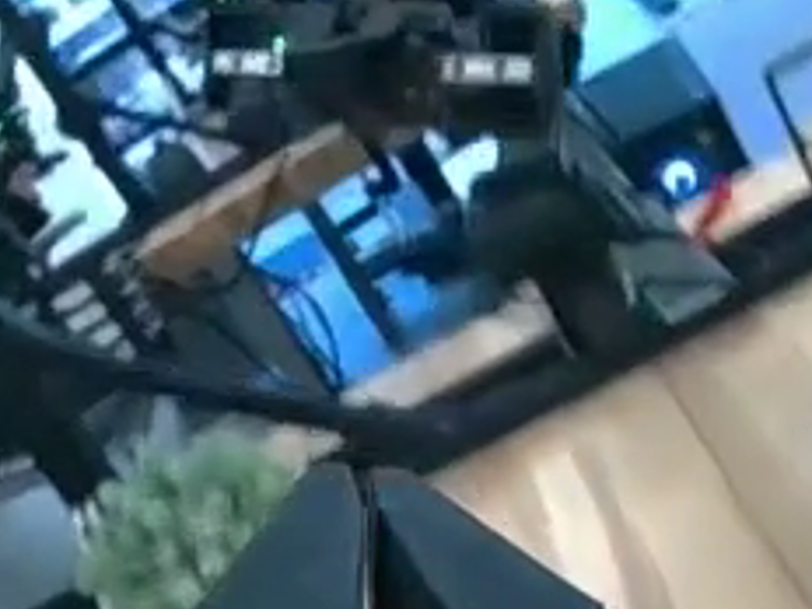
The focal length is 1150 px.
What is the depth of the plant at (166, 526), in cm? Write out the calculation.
Real size ≈ 13.1 cm
Edge pixels: (103, 607), (240, 434)
Size in the image = √((240 − 103)² + (607 − 434)²) = 221 px
Distance = focal length × real size ÷ size in the image = 1150 × 13.1 ÷ 221 = 68.2 cm
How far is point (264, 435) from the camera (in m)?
0.798
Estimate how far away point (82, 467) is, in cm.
77.7
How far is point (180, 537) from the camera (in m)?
0.663
